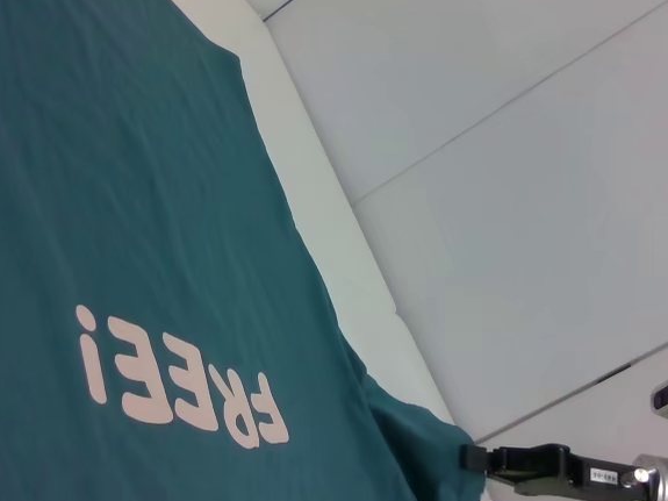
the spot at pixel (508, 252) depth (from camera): 920 mm
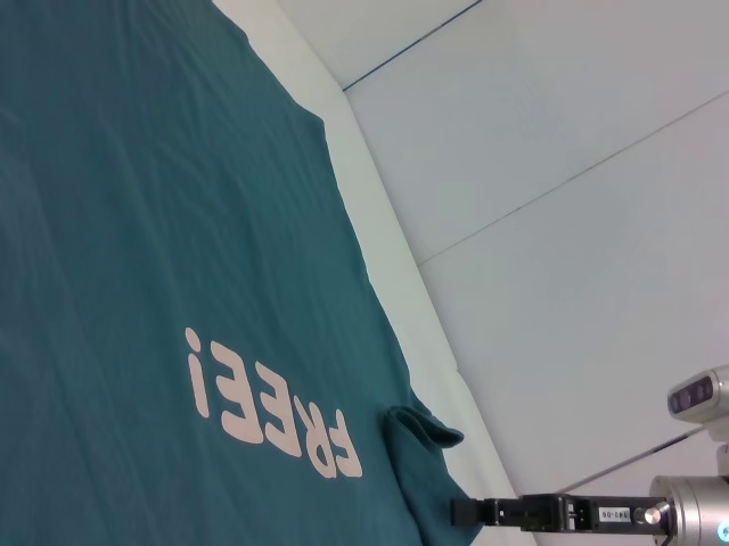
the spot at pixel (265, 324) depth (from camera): 432 mm
